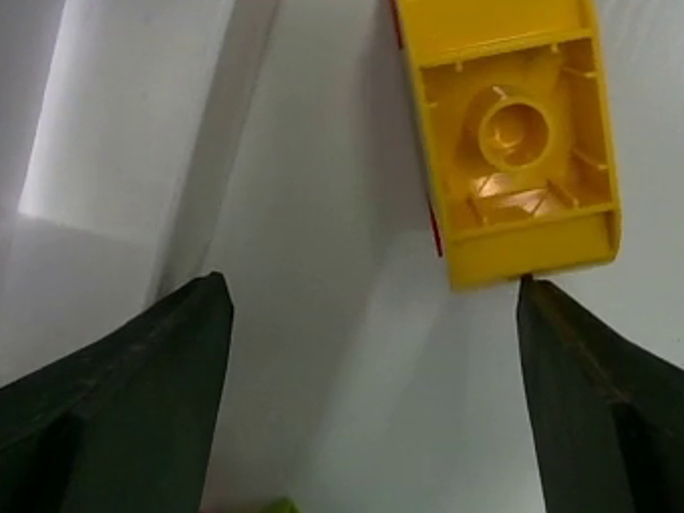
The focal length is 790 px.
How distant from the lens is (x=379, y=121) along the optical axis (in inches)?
7.49

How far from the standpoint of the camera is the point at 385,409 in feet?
0.701

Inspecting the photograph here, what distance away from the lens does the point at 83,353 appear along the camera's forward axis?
0.357ft

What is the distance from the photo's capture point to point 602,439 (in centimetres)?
8.5

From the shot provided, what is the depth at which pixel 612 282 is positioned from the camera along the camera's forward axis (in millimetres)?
201

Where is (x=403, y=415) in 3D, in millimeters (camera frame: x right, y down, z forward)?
(17, 42, 214)

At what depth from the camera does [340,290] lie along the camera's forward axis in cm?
20.4

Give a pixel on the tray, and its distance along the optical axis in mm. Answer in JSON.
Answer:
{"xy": [139, 39], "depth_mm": 185}

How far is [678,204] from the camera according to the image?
19.4 centimetres

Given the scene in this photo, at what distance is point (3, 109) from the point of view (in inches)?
7.03

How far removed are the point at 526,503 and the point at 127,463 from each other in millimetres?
151

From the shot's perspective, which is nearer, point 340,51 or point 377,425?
point 340,51

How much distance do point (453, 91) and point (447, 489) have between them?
12.7 centimetres

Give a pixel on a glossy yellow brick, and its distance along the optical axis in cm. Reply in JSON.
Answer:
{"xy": [509, 117], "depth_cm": 13.4}

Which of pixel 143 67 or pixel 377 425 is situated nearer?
pixel 143 67

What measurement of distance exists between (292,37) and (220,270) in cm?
6.1

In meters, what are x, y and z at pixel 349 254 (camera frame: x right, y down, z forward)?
(0.002, -0.001, 0.201)

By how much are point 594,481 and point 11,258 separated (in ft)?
0.465

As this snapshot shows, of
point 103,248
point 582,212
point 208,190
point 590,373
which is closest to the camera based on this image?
point 590,373
